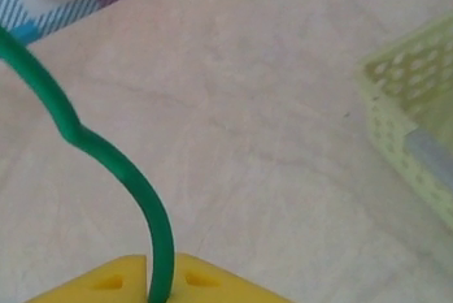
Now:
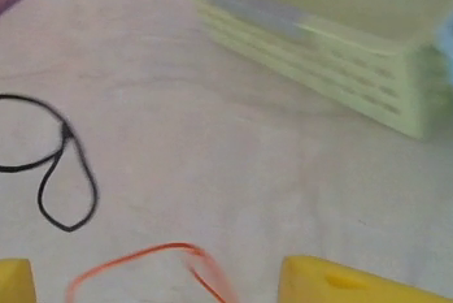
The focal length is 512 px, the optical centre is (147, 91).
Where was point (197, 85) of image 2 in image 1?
[343, 191]
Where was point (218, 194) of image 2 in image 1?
out of view
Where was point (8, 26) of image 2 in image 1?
[130, 17]
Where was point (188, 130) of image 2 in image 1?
[328, 246]
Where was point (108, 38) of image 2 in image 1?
[245, 82]
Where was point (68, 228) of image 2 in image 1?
out of view
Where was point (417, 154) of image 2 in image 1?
out of view
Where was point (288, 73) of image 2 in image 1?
out of view
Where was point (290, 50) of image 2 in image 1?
out of view
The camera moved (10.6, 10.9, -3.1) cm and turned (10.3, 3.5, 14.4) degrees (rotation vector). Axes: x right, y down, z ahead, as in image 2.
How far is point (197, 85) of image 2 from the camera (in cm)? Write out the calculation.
Same point in image 1: (343, 191)
Lens distortion: small
With the camera's turn undone = (343, 191) rotated by (-10.3, -3.5, -14.4) degrees = (346, 236)
Parallax in y = 236 − 85 = 151 px
Pixels from centre = 236 − 91 = 145 px
Depth = (focal length × move down − pixels from centre × move ahead) ÷ parallax = (512 × 10.9 − 145 × (-3.1)) ÷ 151 = (5580.8 − (-449.5)) ÷ 151 = 6030.3 ÷ 151 = 39.9 cm
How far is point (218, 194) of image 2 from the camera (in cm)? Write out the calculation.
Same point in image 1: out of view, so can't triangulate
Depth ≈ 32.2 cm
